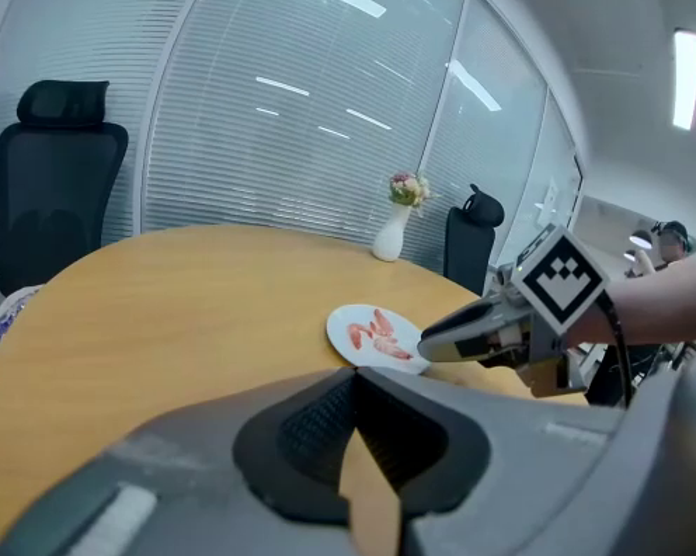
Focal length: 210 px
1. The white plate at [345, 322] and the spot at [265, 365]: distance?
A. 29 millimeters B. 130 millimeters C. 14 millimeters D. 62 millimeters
B
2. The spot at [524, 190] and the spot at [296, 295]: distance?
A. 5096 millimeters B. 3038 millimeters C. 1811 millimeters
C
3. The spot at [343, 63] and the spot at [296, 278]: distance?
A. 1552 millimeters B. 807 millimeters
B
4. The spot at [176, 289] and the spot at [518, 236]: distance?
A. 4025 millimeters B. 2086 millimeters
B
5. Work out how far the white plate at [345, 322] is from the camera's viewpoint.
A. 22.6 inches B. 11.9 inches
B
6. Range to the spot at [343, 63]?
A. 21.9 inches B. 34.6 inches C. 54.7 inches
A
